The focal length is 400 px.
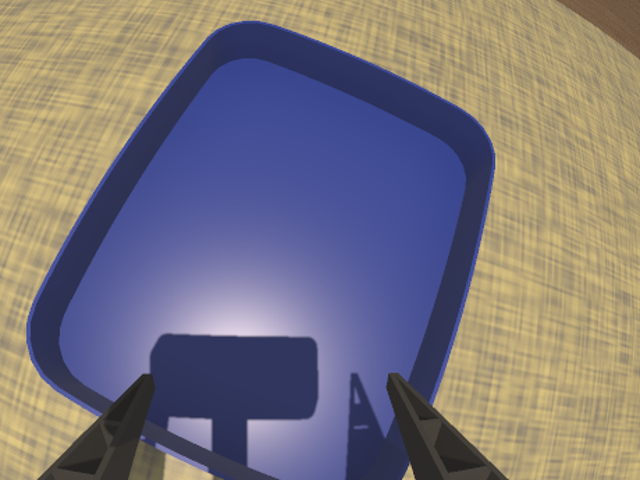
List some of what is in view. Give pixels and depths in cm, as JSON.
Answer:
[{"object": "tray", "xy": [273, 266], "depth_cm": 19.9}]

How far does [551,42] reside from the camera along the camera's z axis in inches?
13.28

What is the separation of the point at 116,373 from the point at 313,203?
0.135m

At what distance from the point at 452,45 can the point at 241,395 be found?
11.87 inches

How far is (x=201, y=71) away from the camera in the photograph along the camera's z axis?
21.3 centimetres

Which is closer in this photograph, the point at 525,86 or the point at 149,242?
the point at 149,242

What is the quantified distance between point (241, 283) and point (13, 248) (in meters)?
0.133

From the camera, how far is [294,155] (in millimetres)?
222

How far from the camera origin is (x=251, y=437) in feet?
0.557

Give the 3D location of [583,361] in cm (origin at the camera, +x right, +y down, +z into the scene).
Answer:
(18.4, 7.9, 22.4)

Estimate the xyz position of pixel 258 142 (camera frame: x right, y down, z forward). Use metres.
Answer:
(-0.035, -0.056, 0.220)

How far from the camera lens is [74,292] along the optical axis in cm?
17.2

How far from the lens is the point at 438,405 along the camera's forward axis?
196mm

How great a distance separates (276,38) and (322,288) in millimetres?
152

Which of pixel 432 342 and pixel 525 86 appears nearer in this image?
pixel 432 342

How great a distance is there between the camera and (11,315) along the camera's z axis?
0.536 ft

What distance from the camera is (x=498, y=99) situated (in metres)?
0.281
